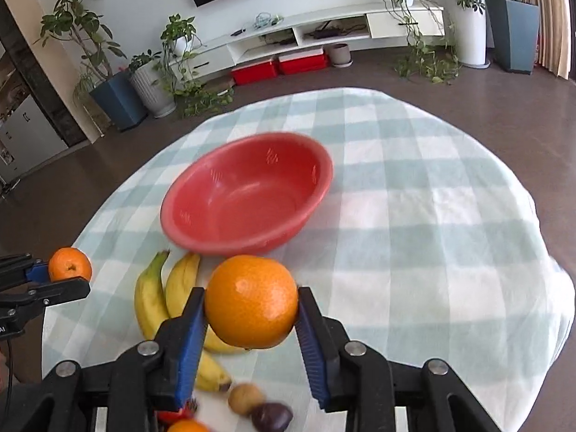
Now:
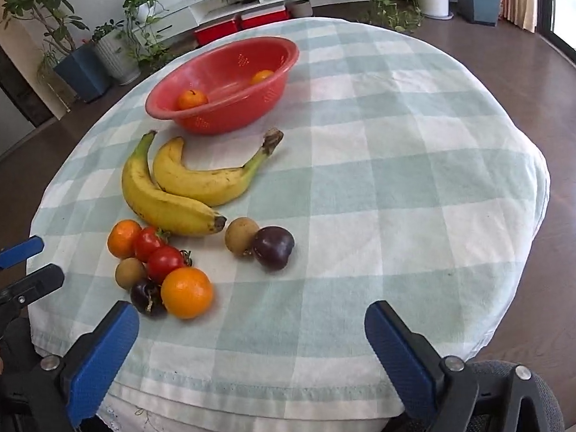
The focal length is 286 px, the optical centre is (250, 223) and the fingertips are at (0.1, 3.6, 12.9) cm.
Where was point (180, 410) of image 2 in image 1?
out of view
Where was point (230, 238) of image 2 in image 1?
[232, 403]
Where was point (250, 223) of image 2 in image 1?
[253, 392]
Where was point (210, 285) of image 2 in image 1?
out of view
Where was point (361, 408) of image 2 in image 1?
out of view
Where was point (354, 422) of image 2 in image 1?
out of view
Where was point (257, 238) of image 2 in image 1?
[257, 410]
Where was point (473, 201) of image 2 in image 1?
[480, 383]
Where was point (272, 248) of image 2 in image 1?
[269, 425]
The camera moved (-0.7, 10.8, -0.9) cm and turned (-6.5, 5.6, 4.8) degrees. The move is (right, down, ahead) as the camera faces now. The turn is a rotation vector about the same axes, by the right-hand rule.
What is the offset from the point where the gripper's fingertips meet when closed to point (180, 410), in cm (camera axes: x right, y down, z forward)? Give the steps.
In image 1: out of view, so can't triangulate
Depth ~ 15.7 cm
Right of the camera ~ -4.6 cm
Down from the camera ~ 12.5 cm
From the fingertips = (right, down, depth) - fingertips = (-4.6, 12.5, 15.7) - (0.1, 3.6, 12.9) = (-4.7, 8.9, 2.8) cm
Would the fingertips close on that exact spot? no
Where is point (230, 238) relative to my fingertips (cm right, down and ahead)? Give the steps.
In image 1: (232, 403)
Lens distortion: too large to triangulate
Depth ~ 21.1 cm
Right of the camera = (x - centre x) * depth / focal length = (230 - 250) * 21.1 / 286 = -1.5 cm
Down from the camera = (y - centre y) * depth / focal length = (238 - 223) * 21.1 / 286 = 1.1 cm
From the fingertips = (right, down, depth) - fingertips = (-1.5, 1.1, 21.1) - (0.1, 3.6, 12.9) = (-1.6, -2.5, 8.2) cm
Would the fingertips close on that exact spot? no
